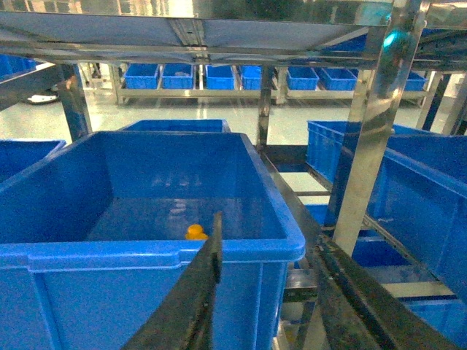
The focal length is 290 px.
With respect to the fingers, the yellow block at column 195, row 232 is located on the left.
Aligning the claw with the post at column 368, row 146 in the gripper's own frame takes 145 mm right and 69 mm down.
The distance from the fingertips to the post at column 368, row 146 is 288 mm.
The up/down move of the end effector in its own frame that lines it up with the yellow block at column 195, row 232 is 253 mm down.
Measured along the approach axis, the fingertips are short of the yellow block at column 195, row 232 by 302 mm.
